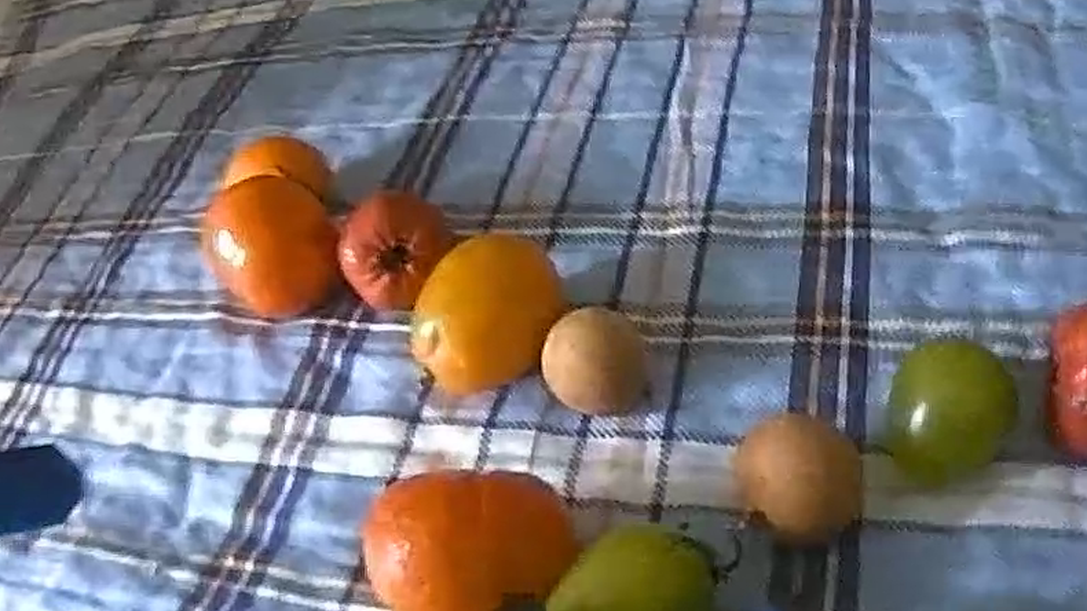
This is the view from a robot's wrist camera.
1. If a pointer landed on the orange at pixel column 486, row 314 when it was meant for the green fruit at pixel column 952, row 401, which direction would correct it, right or left?
[1] right
[2] left
1
2. Say someone nudges the green fruit at pixel column 952, row 401 straight toward the middle of the picture. Would it slide right or left?
[1] left
[2] right
1
